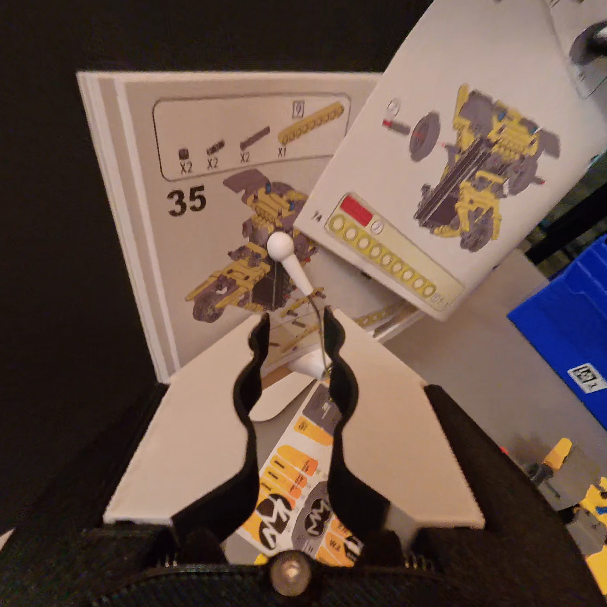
The instruction booklet at (236, 184) is at a depth of 115 millimetres.
The spot at pixel (559, 159) has a depth from the camera of 164 millimetres.
The segment joining the spot at pixel (228, 543) and the instruction booklet at (236, 184) has a length of 258 millimetres.
Going straight from the spot at pixel (493, 257) to the spot at pixel (196, 94) covers 151 millimetres.
The camera's distance to the spot at pixel (328, 215) comes out to 145 millimetres.
The real-world distance between the spot at pixel (559, 159) and the spot at pixel (530, 381) is approximately 428 millimetres.
